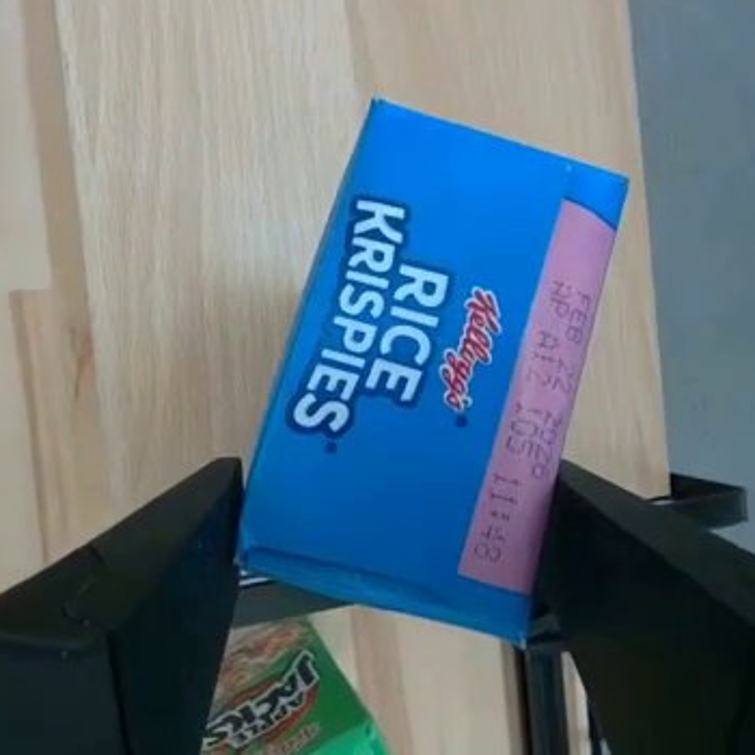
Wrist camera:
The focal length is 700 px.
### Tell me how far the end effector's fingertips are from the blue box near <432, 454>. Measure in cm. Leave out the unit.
1.7

